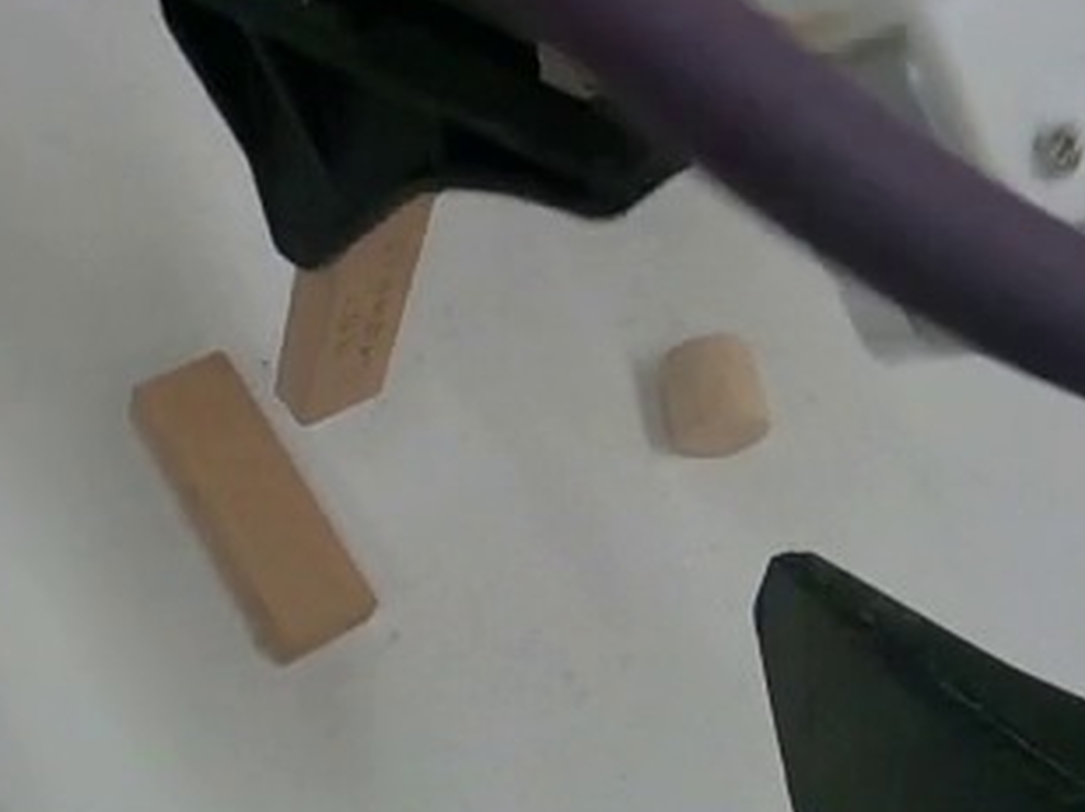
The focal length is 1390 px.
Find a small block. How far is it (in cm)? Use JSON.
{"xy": [274, 544], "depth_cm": 38.2}
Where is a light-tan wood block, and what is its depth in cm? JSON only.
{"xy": [344, 316], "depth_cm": 31.5}
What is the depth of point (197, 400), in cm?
39.6
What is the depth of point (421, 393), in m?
0.430
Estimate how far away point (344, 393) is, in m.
0.347
